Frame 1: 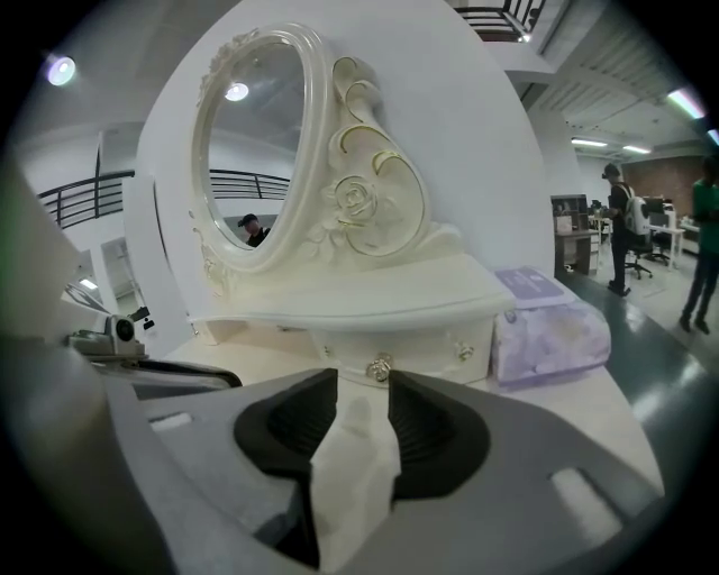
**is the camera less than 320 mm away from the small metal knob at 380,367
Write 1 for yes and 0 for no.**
1

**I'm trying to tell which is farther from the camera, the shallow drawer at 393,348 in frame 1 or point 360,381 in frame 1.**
point 360,381 in frame 1

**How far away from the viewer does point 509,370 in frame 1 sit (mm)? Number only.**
92

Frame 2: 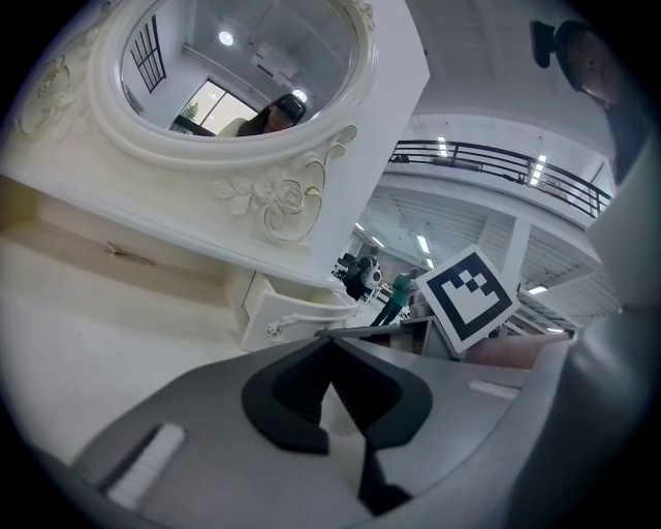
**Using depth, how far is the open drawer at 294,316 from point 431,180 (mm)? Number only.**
2958

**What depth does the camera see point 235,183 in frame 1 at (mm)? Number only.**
3581

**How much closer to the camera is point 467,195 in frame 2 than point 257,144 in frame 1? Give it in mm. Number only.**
1661

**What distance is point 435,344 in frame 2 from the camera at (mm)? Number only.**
90

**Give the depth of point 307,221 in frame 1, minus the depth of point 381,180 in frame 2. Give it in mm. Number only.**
-2468

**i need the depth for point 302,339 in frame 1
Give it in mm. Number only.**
297

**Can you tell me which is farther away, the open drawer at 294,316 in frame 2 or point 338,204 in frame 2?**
point 338,204 in frame 2

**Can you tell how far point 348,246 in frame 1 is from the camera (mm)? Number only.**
243

